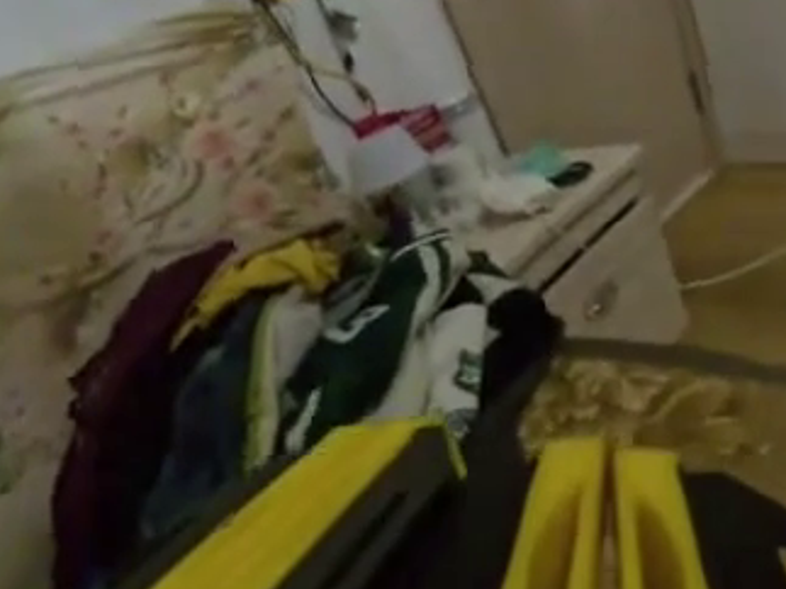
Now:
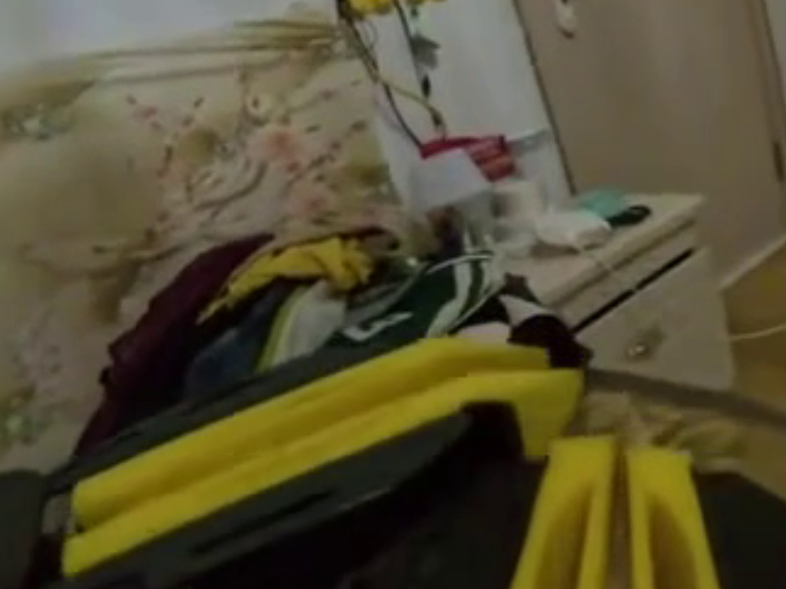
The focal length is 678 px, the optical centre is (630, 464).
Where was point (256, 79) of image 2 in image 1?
[179, 78]
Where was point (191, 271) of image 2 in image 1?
[149, 291]
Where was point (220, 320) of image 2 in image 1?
[196, 341]
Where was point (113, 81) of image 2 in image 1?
[31, 103]
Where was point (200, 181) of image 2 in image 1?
[139, 194]
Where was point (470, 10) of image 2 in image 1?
out of view
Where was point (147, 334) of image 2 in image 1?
[114, 364]
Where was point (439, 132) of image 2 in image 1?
[368, 109]
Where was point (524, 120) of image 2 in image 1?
[451, 85]
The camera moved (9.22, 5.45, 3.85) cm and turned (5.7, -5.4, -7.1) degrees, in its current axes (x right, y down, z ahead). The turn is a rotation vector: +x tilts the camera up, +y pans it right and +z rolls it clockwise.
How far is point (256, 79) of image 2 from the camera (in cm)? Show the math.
Match in image 1: (179, 78)
Lens distortion: too large to triangulate
Depth by eye ≈ 121.9 cm
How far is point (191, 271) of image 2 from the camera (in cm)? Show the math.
Match in image 1: (149, 291)
Lens distortion: too large to triangulate
Depth by eye ≈ 100.9 cm
